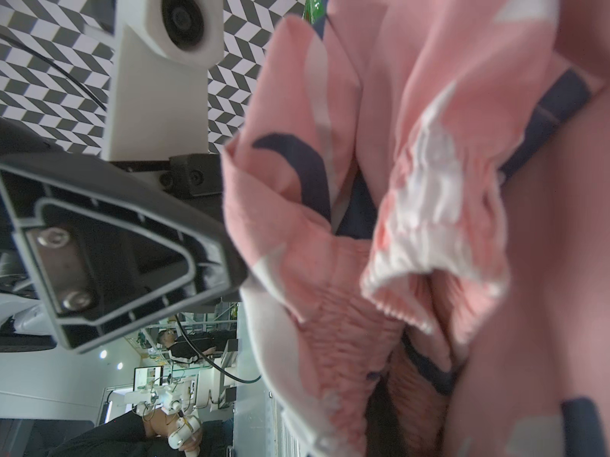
> Need depth of the surface at [106, 141] from the camera.
A: 29.8 centimetres
B: 19.2 centimetres
C: 12.4 centimetres
D: 46.2 centimetres
C
> What's the z-distance of the surface at [454, 140] from the camera?
A: 4.6 centimetres
B: 2.2 centimetres
A
> I want to know how far the surface at [230, 90] is from the camera.
A: 56.3 centimetres
B: 27.5 centimetres
A
> Give the depth of the surface at [28, 171] relative to the camera.
A: 17.6 centimetres
B: 8.7 centimetres
C: 12.4 centimetres
D: 6.2 centimetres
B
> Now find how far the surface at [186, 73] is from the surface at [106, 141].
A: 3.2 centimetres
B: 4.8 centimetres
B
> Please determine how far apart the surface at [454, 140] and the surface at [28, 171] are.
A: 7.1 centimetres
B: 20.6 centimetres
C: 12.1 centimetres
D: 35.0 centimetres
C
> depth of the surface at [154, 146]
A: 8.0 centimetres
B: 4.8 centimetres
C: 13.4 centimetres
D: 22.5 centimetres
C
